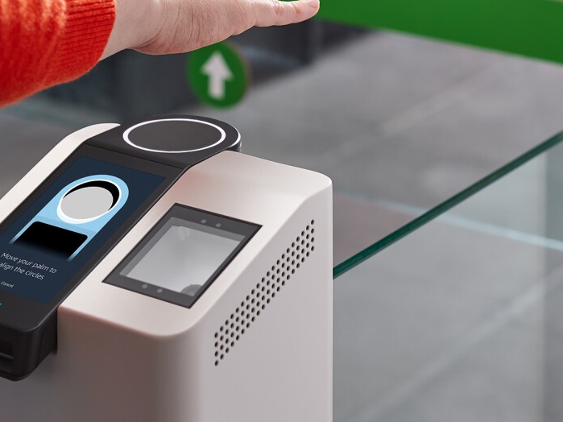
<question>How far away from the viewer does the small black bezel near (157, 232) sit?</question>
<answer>4.9ft</answer>
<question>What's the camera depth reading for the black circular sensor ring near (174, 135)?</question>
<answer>5.2ft</answer>
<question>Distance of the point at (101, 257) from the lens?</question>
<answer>4.9ft</answer>
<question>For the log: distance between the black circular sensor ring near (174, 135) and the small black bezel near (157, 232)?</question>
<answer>0.4ft</answer>
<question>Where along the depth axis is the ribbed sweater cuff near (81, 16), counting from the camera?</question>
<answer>4.9ft</answer>
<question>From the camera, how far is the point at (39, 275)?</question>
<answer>4.8ft</answer>
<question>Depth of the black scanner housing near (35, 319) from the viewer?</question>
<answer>4.7ft</answer>
